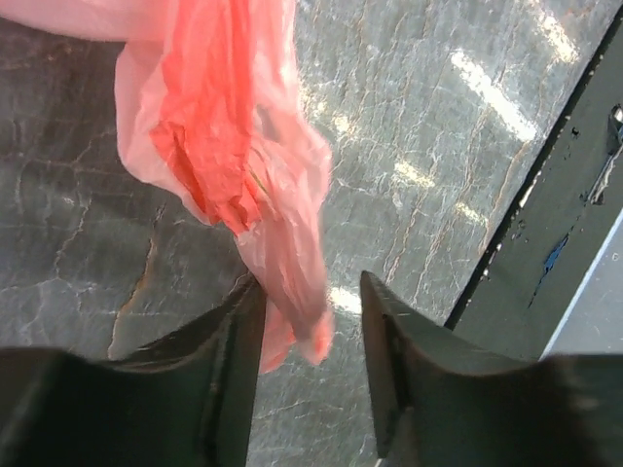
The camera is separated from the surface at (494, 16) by 0.195 m.
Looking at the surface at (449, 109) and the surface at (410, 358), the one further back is the surface at (449, 109).
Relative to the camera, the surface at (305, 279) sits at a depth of 0.133 m.
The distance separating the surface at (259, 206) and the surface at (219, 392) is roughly 0.063 m.
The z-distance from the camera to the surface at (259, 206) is 0.120 m.
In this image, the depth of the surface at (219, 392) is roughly 0.070 m.
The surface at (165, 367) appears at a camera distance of 0.064 m.
